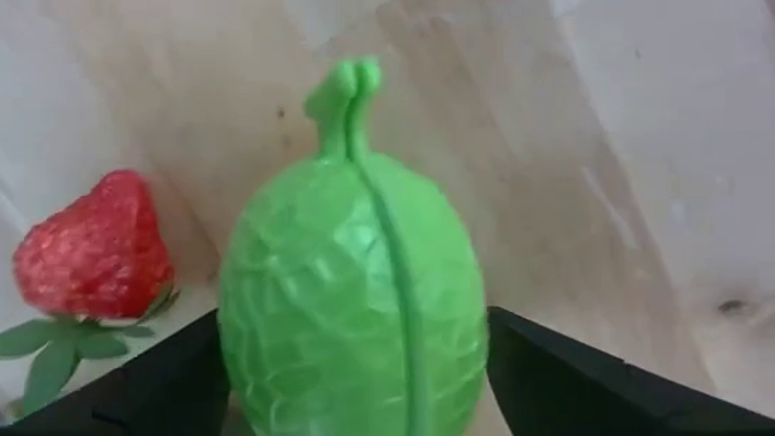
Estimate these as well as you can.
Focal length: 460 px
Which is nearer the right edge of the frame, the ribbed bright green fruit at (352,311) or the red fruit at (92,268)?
The ribbed bright green fruit.
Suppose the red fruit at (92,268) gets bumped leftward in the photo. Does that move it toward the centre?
No.
